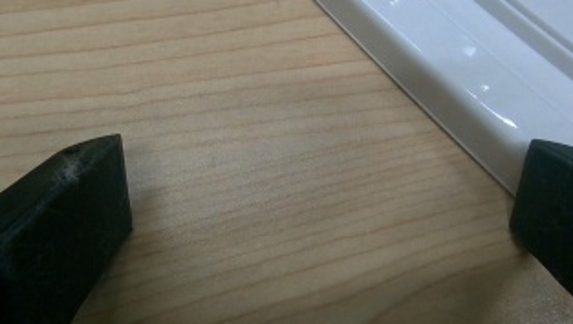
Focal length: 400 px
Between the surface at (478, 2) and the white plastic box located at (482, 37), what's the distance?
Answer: About 1.8cm.
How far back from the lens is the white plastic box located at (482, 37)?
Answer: Looks like 10.4cm.
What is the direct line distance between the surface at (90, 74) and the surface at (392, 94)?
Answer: Roughly 8.8cm in a straight line.
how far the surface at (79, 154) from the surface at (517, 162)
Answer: Somewhere around 9.2cm.
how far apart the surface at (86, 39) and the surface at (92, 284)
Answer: The distance is about 7.9cm.
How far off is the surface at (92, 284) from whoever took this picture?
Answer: The depth is 7.3cm.
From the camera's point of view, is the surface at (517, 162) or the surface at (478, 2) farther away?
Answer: I think the surface at (478, 2).
